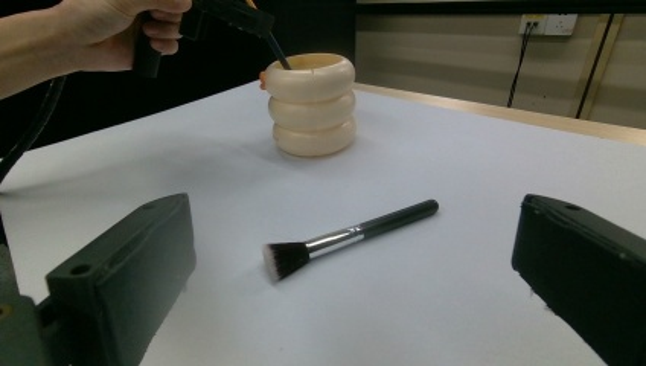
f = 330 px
Measured in 3D, the distance from the spot at pixel <389, 285> to the spot at pixel <142, 229> is 7 in.
The spot at pixel <532, 331> is at a depth of 7 in.
Looking through the camera, the spot at pixel <142, 229> is about 3 in away.
